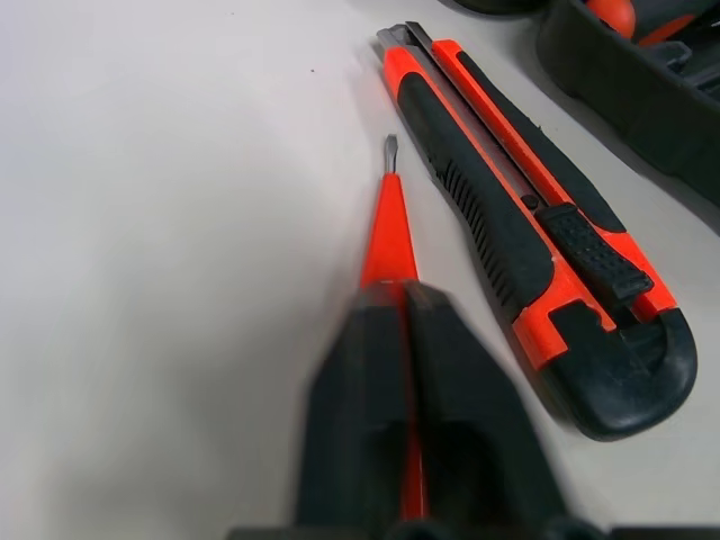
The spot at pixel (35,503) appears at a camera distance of 8.6 cm.
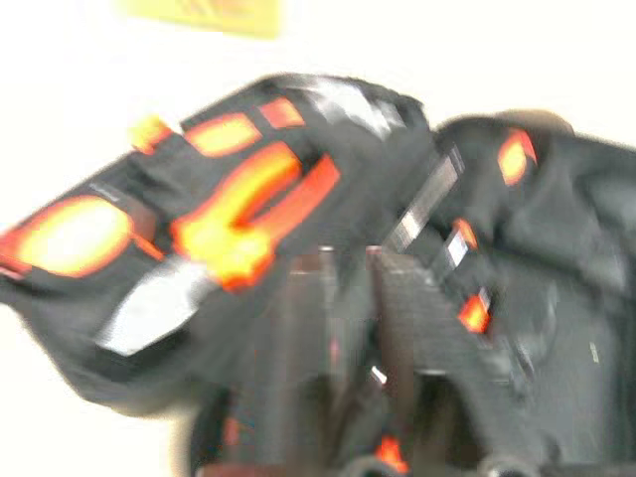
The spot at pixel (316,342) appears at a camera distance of 6.4 cm.
